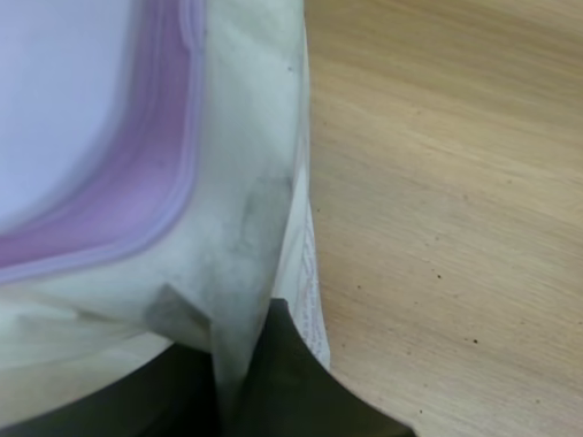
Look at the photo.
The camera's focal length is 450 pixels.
Prompt: How far back from the lens is the surface at x=121, y=415? (in cm) A rough figure will do. Don't use digits.
Response: Six centimetres

Prompt: i need the depth for the surface at x=561, y=159
(in cm) A rough figure will do. Don't use digits.
Response: Nineteen centimetres

Prompt: If I'm looking through this camera, how far away is the surface at x=327, y=55? (in cm) A rough figure will do. Don't use digits.
Response: Twenty centimetres

